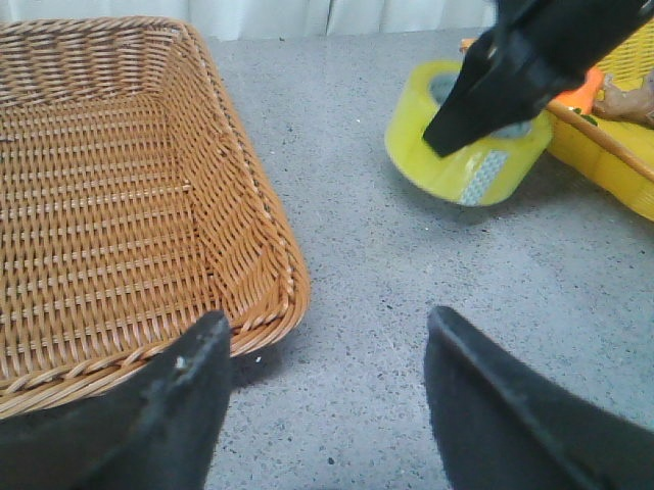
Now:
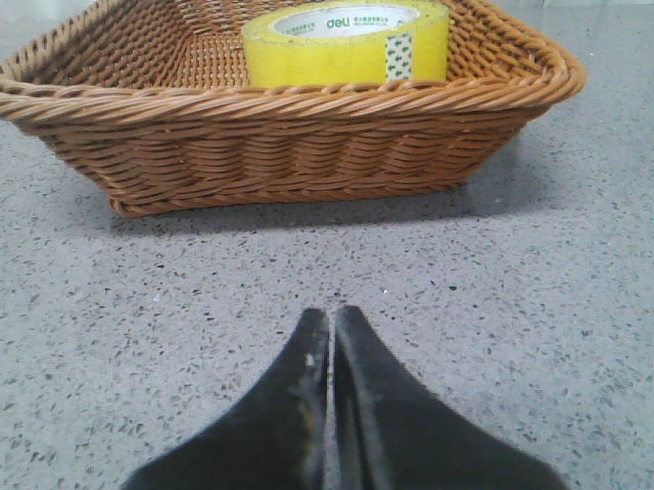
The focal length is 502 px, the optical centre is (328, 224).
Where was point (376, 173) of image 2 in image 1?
hidden
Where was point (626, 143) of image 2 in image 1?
[368, 258]
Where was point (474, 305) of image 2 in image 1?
out of view
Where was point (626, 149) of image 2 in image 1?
[367, 267]
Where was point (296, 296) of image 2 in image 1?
out of view
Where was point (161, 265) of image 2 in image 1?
out of view
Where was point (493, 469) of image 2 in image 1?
on the gripper
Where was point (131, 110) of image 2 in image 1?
out of view
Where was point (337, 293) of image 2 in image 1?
out of view
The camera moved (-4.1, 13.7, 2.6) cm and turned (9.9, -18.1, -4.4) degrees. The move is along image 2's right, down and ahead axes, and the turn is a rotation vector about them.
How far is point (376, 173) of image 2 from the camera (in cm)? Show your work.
Same point in image 1: hidden, so can't triangulate
Depth ≈ 22.5 cm
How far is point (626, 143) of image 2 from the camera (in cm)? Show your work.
Same point in image 1: (368, 258)
Lens distortion: small
Corrected for the turn = (368, 258) rotated by (-9.9, 18.1, 4.4) degrees = (535, 364)
Parallax in y = 364 − 143 = 221 px
Pixels from centre = 364 − 224 = 140 px
Depth = (focal length × move down − pixels from centre × move ahead) / parallax = (502 × 13.7 − 140 × 2.6) / 221 = (6877.4 − 364) / 221 = 6513.4 / 221 = 29.5 cm
